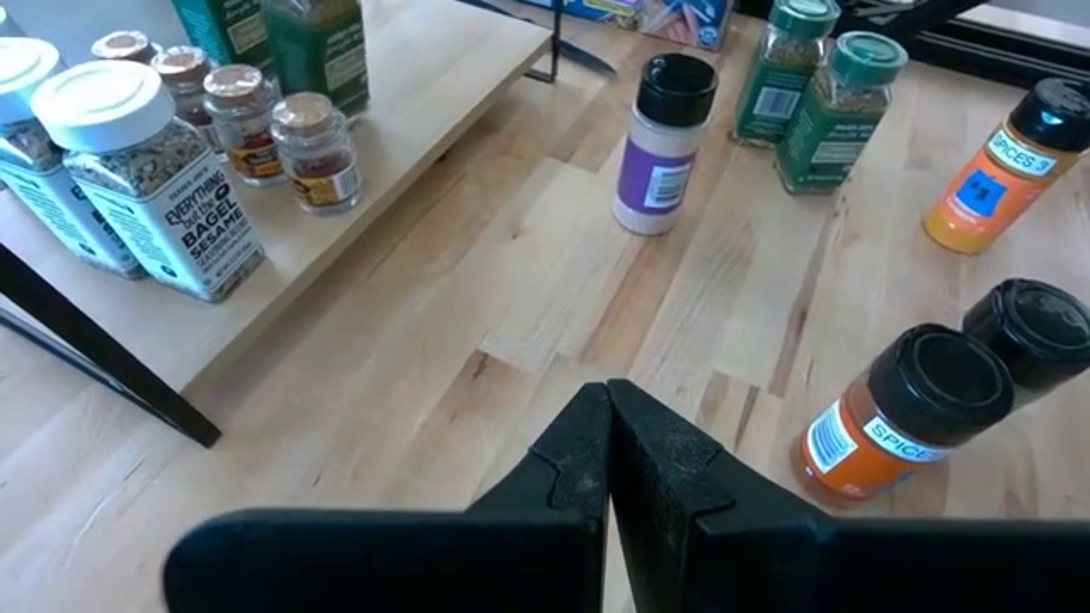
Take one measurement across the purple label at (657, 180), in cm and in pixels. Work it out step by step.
Physical size ≈ 4.4 cm
Opposite edges: (620, 171), (685, 187)
Size in the image = √((685 − 620)² + (187 − 171)²) = 67 px
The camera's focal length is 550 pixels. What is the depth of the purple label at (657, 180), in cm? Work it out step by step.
Depth = focal length × physical size / size in the image = 550 × 4.4 / 67 = 36.1 cm
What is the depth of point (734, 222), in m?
0.41
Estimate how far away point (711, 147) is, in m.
0.46
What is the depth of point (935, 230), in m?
0.40
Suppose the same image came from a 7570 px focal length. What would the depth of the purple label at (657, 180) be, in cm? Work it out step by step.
Depth = focal length × physical size / size in the image = 7570 × 4.4 / 67 = 497.1 cm
